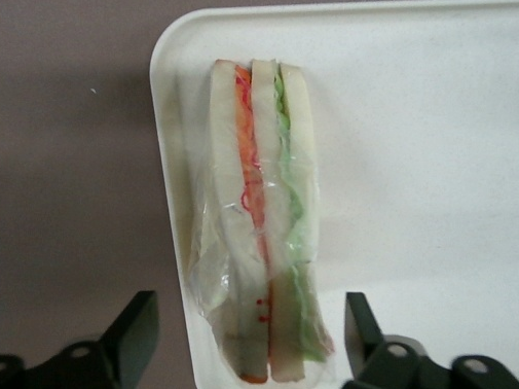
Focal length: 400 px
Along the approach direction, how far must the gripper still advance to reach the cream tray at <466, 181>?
7.7 cm
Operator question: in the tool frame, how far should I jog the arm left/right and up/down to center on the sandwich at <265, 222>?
0.5 cm right, then 3.2 cm up
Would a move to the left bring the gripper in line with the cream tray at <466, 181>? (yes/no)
no
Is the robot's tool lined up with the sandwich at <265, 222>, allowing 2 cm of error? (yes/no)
no
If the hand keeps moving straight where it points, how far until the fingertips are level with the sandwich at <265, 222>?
0.7 cm
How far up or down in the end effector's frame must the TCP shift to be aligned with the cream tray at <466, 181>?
3.7 cm up
